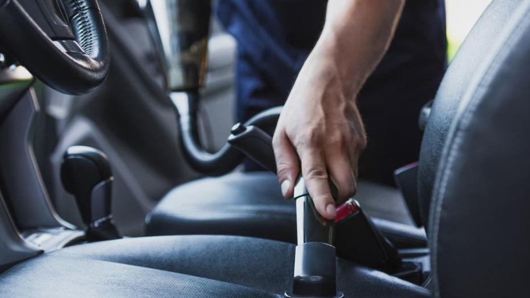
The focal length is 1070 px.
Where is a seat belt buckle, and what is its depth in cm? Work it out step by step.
Position in the image: (363, 239)
Edge pixels: (336, 209), (392, 271)
Apparent size = √((392 - 336)² + (271 - 209)²) = 84 px
True size ≈ 11.5 cm
Distance = focal length · true size / apparent size = 1070 · 11.5 / 84 = 146.5 cm
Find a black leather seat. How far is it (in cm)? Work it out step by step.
Position in the image: (266, 210)
Edge pixels: (157, 206), (422, 230)
Apparent size = √((422 - 157)² + (230 - 206)²) = 266 px
True size ≈ 43.7 cm
Distance = focal length · true size / apparent size = 1070 · 43.7 / 266 = 175.8 cm
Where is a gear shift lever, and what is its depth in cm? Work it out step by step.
Position in the image: (91, 190)
Edge pixels: (78, 146), (105, 239)
Apparent size = √((105 - 78)² + (239 - 146)²) = 97 px
True size ≈ 14.8 cm
Distance = focal length · true size / apparent size = 1070 · 14.8 / 97 = 163.3 cm
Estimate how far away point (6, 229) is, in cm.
153.4
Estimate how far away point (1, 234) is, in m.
1.523
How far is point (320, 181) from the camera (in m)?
1.366
